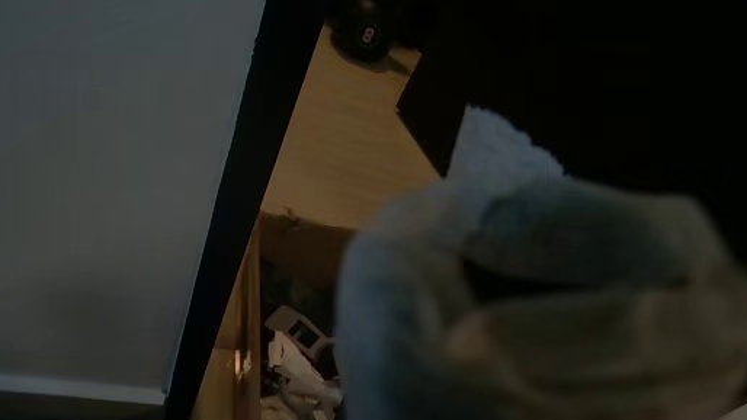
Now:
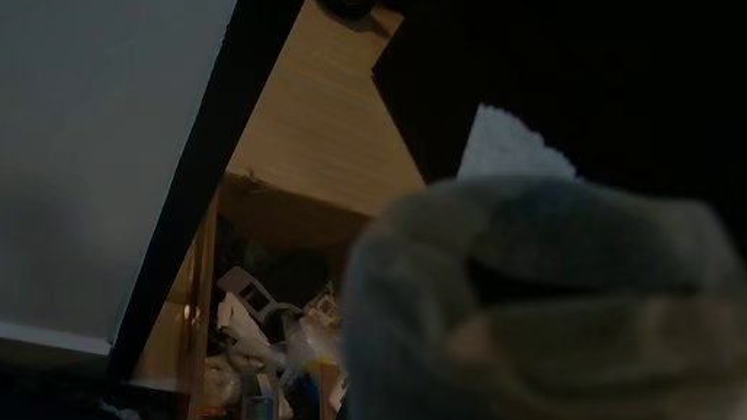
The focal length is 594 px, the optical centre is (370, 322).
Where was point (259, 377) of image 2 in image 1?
[315, 414]
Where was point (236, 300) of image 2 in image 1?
[285, 338]
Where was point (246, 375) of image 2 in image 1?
[302, 413]
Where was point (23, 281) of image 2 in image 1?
[76, 334]
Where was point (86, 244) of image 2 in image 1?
[134, 288]
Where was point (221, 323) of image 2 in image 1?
[273, 362]
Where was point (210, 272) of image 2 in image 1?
[257, 314]
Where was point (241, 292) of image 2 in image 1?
[290, 330]
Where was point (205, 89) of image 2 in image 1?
[239, 105]
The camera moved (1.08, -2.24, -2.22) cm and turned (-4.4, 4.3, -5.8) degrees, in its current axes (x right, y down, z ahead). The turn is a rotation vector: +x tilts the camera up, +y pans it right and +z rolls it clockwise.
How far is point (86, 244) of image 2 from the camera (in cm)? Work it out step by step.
In image 1: (134, 288)
Lens distortion: small
Corrected for the turn = (134, 288) rotated by (4.4, -4.3, 5.8) degrees = (86, 213)
Disparity in y = 213 - 244 = -31 px
Pixels from centre = 213 - 322 = -109 px
Depth = (focal length · move down - pixels from centre · move ahead) / disparity = (594 · (-2.24) - (-109) · (-2.22)) / (-31) = (-1330.56 - 241.98) / (-31) = -1572.54 / (-31) = 50.7 cm
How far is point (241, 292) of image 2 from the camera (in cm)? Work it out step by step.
In image 1: (290, 330)
Lens distortion: small
Corrected for the turn = (290, 330) rotated by (4.4, -4.3, 5.8) degrees = (246, 274)
Disparity in y = 274 - 292 = -18 px
Pixels from centre = 274 - 322 = -48 px
Depth = (focal length · move down - pixels from centre · move ahead) / disparity = (594 · (-2.24) - (-48) · (-2.22)) / (-18) = (-1330.56 - 106.56) / (-18) = -1437.12 / (-18) = 79.8 cm
